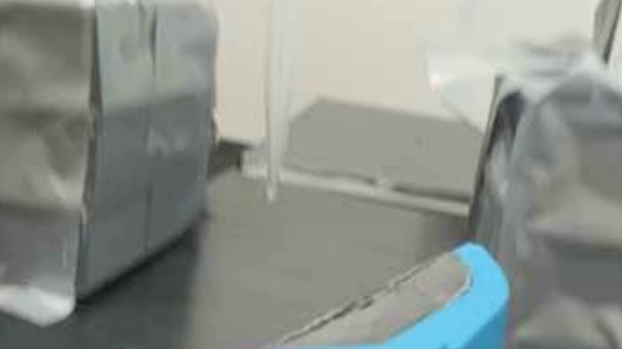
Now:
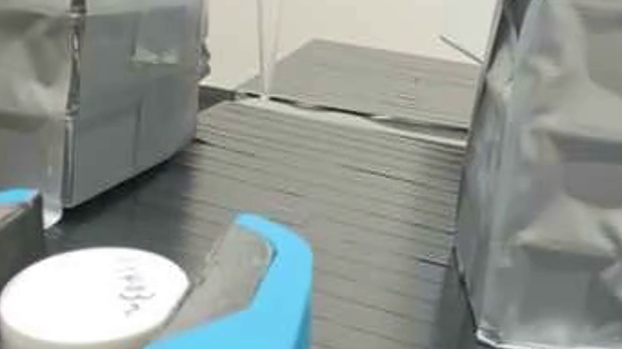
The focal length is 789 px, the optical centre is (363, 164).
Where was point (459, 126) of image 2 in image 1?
[461, 194]
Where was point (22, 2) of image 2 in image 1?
[42, 100]
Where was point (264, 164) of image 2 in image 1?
[270, 239]
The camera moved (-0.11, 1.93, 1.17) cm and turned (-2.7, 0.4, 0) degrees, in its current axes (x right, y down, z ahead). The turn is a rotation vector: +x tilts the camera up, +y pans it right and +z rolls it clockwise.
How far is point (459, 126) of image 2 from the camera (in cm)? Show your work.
Same point in image 1: (461, 194)
Lens distortion: small
Corrected for the turn = (461, 194) rotated by (2.7, -0.4, 0) degrees = (455, 157)
Parallax in y = 157 - 126 = 31 px
Pixels from centre = 157 - 164 = -7 px
Depth = (focal length * move down - pixels from centre * move ahead) / parallax = (789 * 1.93 - (-7) * 1.17) / 31 = (1522.77 - (-8.19)) / 31 = 1530.96 / 31 = 49.4 cm
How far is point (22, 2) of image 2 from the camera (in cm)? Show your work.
Same point in image 1: (42, 100)
Lens distortion: small
Corrected for the turn = (42, 100) rotated by (2.7, -0.4, 0) degrees = (34, 62)
Parallax in y = 62 - 2 = 60 px
Pixels from centre = 62 - 164 = -102 px
Depth = (focal length * move down - pixels from centre * move ahead) / parallax = (789 * 1.93 - (-102) * 1.17) / 60 = (1522.77 - (-119.34)) / 60 = 1642.11 / 60 = 27.4 cm
